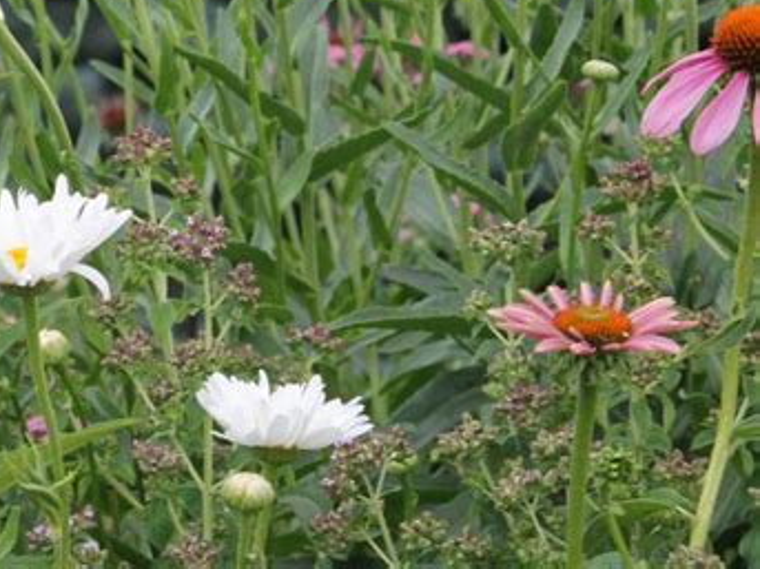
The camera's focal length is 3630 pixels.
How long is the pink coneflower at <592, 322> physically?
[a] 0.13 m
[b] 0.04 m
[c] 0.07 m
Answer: [c]
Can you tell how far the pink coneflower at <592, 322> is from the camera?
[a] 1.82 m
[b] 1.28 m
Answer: [b]
